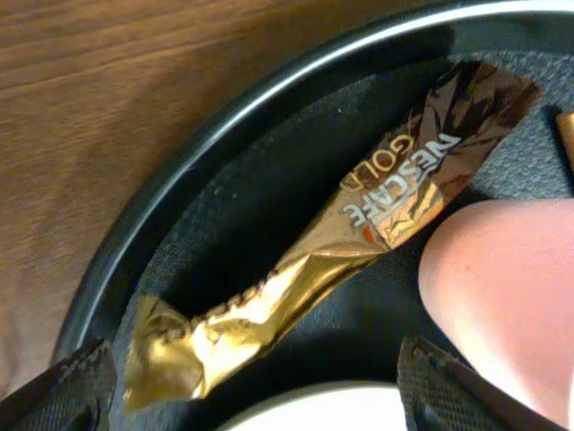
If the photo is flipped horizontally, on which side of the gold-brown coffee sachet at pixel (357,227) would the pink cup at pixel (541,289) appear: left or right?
Left
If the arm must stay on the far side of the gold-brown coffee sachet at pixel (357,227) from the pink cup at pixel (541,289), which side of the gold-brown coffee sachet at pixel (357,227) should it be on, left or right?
Left
